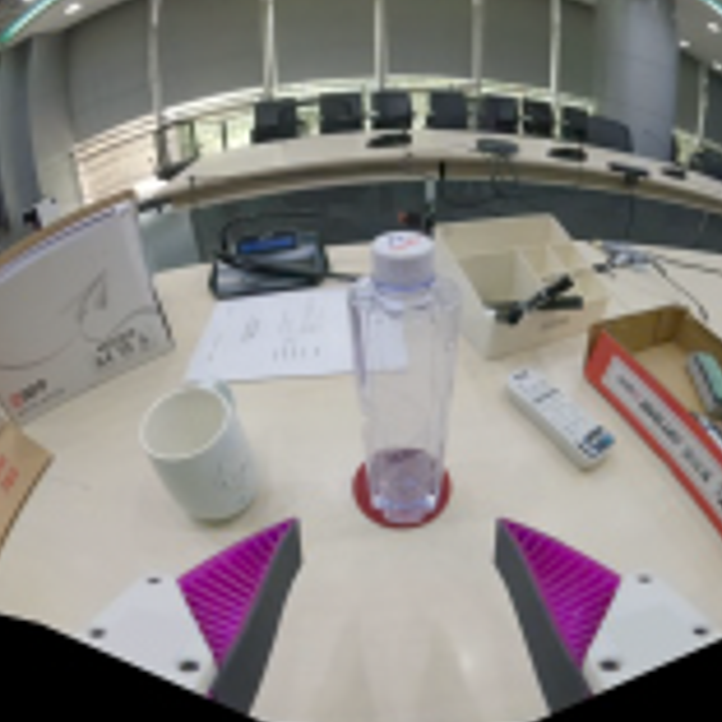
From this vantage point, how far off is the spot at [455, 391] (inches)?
around 18.0 in

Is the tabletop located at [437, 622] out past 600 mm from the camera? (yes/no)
no

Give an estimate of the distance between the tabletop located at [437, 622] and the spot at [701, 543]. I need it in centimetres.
around 27.7 cm

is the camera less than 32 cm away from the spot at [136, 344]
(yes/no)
no

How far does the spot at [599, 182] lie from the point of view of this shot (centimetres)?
around 157.8 cm

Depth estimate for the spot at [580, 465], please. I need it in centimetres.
around 35.0 cm

